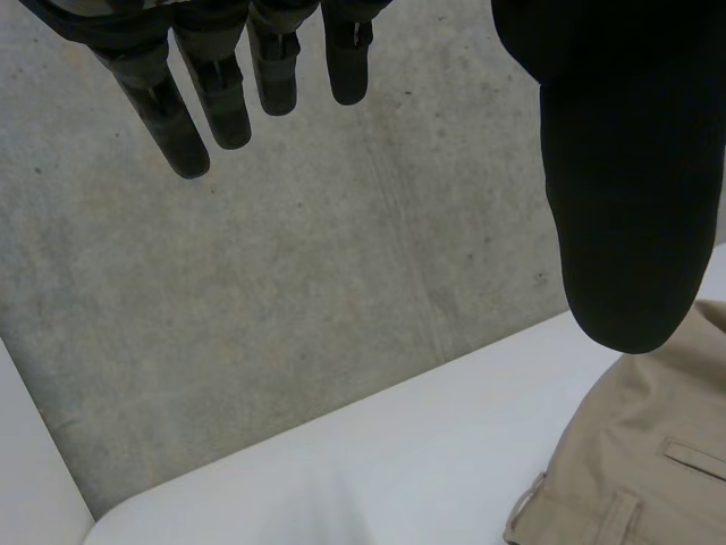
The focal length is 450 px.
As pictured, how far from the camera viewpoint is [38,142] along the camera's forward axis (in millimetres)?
574

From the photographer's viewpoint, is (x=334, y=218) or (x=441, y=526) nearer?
(x=441, y=526)

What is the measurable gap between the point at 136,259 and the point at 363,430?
0.399 meters

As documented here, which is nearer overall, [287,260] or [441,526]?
[441,526]

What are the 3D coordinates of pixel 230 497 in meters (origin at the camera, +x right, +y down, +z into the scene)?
(-0.177, 0.294, 0.587)

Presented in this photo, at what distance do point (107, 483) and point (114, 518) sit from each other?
52 millimetres

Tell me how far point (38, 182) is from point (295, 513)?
53.8 centimetres

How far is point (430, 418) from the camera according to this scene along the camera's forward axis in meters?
0.603

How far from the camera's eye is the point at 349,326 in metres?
0.697

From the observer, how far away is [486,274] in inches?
29.10

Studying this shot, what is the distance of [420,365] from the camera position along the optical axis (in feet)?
2.396

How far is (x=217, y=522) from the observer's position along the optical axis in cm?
55.2

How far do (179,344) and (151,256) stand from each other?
0.436 ft

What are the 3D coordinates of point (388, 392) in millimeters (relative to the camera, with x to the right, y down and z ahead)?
(39, 184, 706)

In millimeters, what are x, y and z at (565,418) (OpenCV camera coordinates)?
(230, 162, 505)

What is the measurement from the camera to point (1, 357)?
0.571 m

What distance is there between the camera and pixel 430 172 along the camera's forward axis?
27.48 inches

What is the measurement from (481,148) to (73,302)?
0.644 metres

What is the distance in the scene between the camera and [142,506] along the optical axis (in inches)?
24.42

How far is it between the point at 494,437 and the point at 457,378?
149 mm
